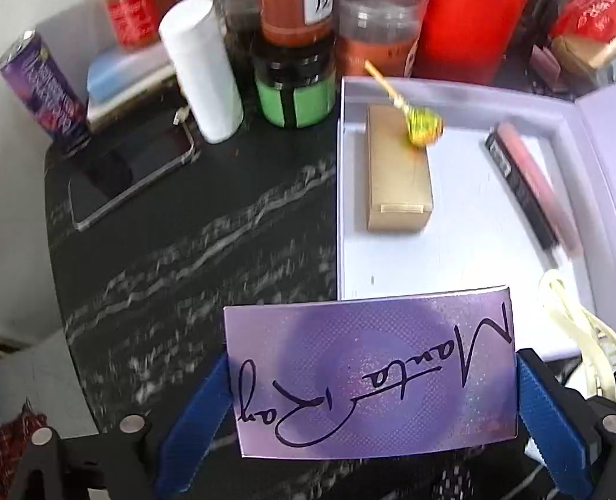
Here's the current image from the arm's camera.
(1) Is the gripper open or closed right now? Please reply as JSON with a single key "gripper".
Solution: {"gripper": "open"}
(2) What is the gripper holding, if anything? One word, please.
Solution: Card
(3) Which one is more in the foreground, the table at (196, 251) or point (344, 490)? Answer in a sentence.
Solution: That's point (344, 490).
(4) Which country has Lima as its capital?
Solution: Peru
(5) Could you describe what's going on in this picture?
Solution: A gripper with blue-lined fingers is holding a purple card with handwriting-style lettering above a dark, marble-patterned table. Beside it is an open white box with a gold box, a wrapped lollipop and a pink and black tube in it. Jars, a white bottle, a phone and a purple can are gathered toward the back.
(6) Now find how far the table at (196, 251) is from point (377, 499). In cm, please. Tell me briefly.
Solution: roughly 23.0 centimeters
(7) For point (284, 164) and point (308, 482), which is farther from the camera? Answer in a sentence.
Solution: It would be point (284, 164).
(8) Answer this for the image: point (494, 418) closer to the camera than point (532, 221)?
Solution: yes
